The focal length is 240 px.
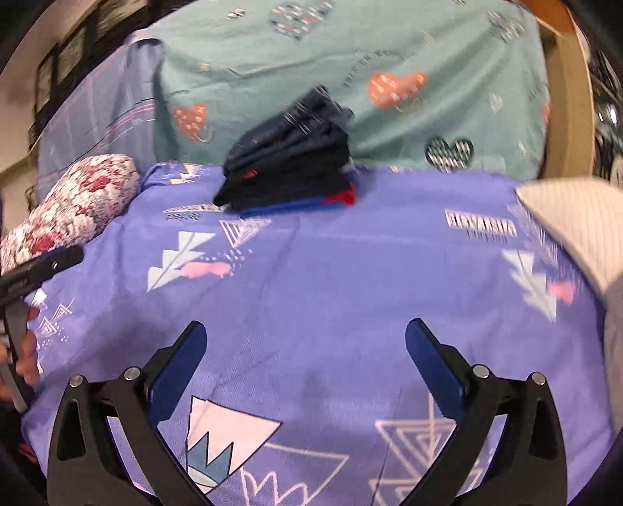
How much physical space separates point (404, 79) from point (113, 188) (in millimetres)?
865

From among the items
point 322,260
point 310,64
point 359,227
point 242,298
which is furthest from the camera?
point 310,64

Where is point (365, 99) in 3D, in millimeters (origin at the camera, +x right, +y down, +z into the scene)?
(135, -368, 476)

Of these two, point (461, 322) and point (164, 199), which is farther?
point (164, 199)

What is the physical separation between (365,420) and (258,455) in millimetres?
86

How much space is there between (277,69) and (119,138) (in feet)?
2.18

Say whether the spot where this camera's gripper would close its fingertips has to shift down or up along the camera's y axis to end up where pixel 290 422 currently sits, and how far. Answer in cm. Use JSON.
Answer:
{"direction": "down", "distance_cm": 9.5}

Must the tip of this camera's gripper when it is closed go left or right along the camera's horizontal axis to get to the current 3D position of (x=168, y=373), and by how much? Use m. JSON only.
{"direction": "left", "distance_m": 0.052}

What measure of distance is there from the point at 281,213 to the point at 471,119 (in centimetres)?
55.8

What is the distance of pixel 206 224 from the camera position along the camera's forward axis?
1.406 ft

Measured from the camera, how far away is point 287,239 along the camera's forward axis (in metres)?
0.37

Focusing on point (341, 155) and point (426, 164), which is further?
point (426, 164)

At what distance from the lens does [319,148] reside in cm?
36.8

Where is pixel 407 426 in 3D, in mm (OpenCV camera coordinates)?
(76, 133, 138)

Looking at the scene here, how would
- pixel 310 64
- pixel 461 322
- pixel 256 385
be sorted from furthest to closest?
1. pixel 310 64
2. pixel 461 322
3. pixel 256 385

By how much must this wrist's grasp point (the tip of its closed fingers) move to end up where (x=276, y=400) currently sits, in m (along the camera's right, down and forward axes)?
(-0.028, 0.084, 0.041)

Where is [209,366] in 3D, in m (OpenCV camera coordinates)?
(-0.095, 0.108, 0.198)

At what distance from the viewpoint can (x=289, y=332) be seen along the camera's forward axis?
0.764 ft

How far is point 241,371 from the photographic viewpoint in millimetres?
195

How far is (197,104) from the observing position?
1.802 ft

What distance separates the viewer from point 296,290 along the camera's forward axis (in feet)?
0.92

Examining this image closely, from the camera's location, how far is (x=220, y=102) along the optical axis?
21.32 inches

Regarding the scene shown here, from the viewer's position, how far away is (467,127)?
0.47 metres

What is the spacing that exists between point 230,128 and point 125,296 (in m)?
0.52

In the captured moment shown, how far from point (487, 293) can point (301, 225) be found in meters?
0.30

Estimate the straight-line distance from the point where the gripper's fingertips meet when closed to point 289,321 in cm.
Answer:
12.3

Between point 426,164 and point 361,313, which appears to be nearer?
point 361,313
